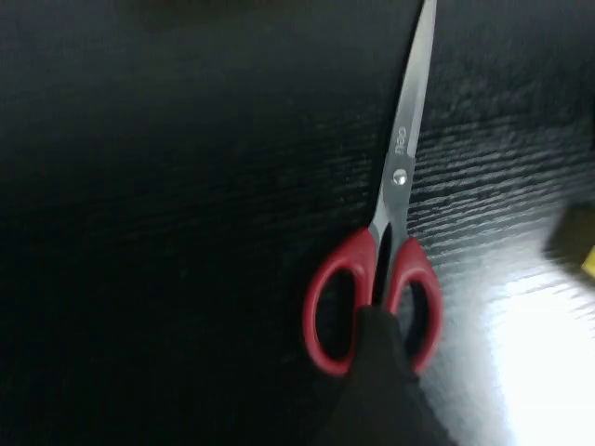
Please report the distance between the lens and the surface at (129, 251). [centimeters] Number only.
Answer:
23.3
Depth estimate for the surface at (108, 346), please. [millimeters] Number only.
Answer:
231
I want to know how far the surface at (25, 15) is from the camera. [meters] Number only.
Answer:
0.230
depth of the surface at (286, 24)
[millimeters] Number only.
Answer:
253
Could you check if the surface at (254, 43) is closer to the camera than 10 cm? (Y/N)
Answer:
N
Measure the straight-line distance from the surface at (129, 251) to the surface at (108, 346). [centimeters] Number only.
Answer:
3.9
